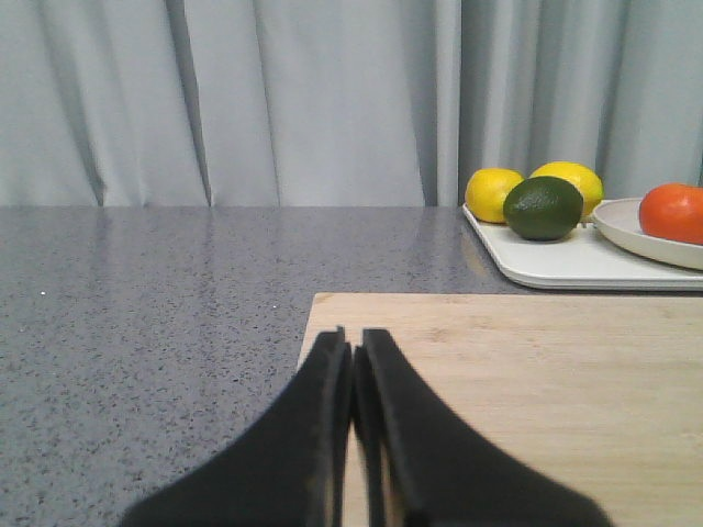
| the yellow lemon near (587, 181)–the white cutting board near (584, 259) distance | 13.3cm |
